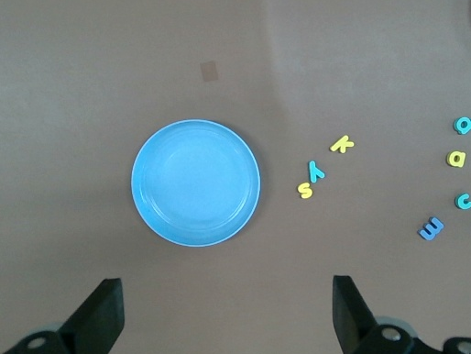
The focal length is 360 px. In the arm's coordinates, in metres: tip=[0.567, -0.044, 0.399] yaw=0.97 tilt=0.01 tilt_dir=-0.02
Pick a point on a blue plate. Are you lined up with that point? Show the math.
Blue plate: at (195, 177)
Going straight down, the gripper lands at: (244, 164)
Gap right in the image ≈ -0.078 m
Gap up in the image ≈ -0.019 m
Image right, in the arm's axes = (cos(yaw), sin(yaw)) = (cos(0.97), sin(0.97)) = (0.565, 0.825)
Image up, in the arm's axes = (-sin(yaw), cos(yaw)) = (-0.825, 0.565)
Move = gap right × image right + gap up × image up = -0.078 × (0.565, 0.825) + (-0.019) × (-0.825, 0.565) = (-0.028, -0.075) m
New position = tip + move = (0.567, -0.044) + (-0.028, -0.075) = (0.539, -0.119) m
Distance to move = √((-0.028)² + (-0.075)²) = 0.080 m
Lined up (within 0.02 m)? 0.080 ≥ 0.02, so no
